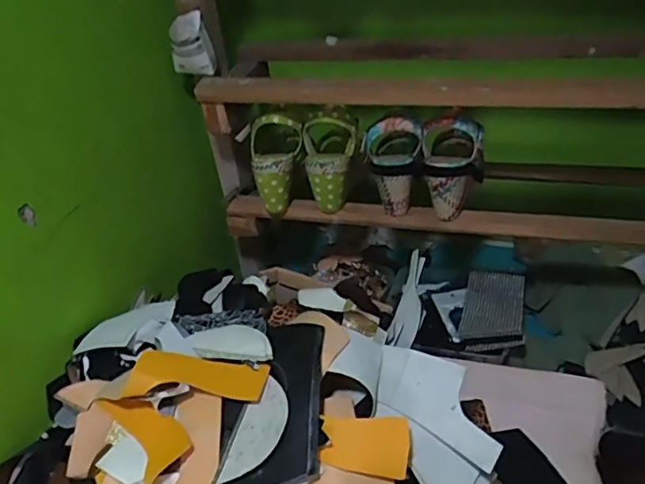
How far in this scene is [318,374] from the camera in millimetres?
541

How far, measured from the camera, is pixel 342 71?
93.3 cm

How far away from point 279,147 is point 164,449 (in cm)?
62.4

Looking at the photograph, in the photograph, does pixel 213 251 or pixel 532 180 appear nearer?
pixel 532 180

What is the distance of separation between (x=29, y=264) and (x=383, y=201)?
1.514 ft

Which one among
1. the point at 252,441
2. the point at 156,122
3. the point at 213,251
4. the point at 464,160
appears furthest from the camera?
the point at 213,251

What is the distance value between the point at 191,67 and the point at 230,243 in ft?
1.091

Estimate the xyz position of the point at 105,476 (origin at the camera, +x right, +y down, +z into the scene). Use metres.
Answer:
(-0.190, 0.206, 0.501)

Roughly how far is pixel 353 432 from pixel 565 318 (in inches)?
23.16

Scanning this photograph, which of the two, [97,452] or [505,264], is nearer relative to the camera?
[97,452]

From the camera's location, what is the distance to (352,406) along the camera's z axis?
0.575 m

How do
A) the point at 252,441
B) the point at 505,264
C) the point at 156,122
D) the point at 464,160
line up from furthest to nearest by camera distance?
the point at 505,264 > the point at 156,122 > the point at 464,160 > the point at 252,441

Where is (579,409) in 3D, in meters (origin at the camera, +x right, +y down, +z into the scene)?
(0.302, 0.197, 0.670)

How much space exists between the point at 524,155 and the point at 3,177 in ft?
2.944

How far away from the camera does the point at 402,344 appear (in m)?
0.594

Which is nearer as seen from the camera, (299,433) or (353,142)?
(299,433)

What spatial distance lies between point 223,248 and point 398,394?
56.8cm

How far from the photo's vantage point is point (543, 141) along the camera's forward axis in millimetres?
1058

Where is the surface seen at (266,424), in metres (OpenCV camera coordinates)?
(-0.051, 0.165, 0.517)

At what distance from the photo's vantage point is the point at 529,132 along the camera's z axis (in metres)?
1.019

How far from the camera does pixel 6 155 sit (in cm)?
57.8

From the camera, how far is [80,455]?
54.6 cm

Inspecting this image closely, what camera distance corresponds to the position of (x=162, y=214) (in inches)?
36.89
